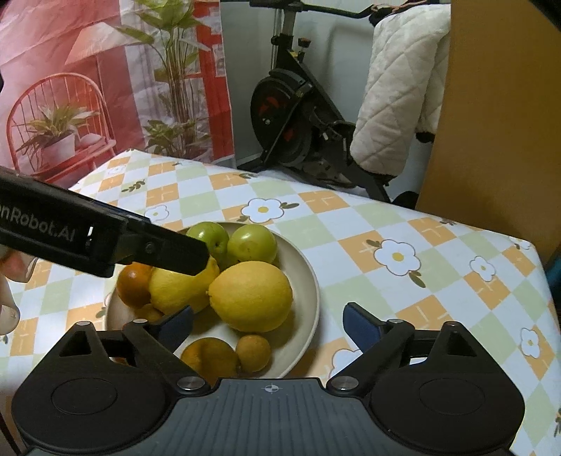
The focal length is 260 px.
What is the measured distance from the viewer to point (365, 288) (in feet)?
0.800

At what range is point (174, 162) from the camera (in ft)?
1.594

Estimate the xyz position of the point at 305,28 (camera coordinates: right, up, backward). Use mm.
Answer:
(189, 1131, -1005)

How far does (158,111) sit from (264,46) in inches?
31.67

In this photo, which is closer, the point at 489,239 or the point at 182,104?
the point at 489,239

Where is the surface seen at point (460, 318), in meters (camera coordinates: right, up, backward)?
(0.191, -0.073, -0.204)

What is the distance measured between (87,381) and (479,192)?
20.82 inches

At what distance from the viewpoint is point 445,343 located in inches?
2.61

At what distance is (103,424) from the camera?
3.6 cm

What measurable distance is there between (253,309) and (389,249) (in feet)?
0.606

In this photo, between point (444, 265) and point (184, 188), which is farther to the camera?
point (184, 188)

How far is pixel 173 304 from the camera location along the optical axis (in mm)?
189

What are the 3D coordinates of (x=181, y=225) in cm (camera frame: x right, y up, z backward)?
(-11.6, 2.7, -33.4)

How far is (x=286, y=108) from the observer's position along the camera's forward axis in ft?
3.440

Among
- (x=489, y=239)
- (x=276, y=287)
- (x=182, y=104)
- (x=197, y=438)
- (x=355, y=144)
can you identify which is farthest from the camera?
(x=182, y=104)

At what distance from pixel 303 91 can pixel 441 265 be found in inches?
37.06

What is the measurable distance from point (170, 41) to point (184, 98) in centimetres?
24.9

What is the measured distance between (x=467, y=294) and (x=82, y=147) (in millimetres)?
1119

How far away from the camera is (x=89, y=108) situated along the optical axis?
2.196 ft

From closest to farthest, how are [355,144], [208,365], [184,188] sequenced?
[208,365]
[184,188]
[355,144]

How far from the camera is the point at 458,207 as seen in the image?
397mm

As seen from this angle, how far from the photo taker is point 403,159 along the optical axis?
0.606m

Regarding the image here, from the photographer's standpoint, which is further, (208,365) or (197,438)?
(208,365)
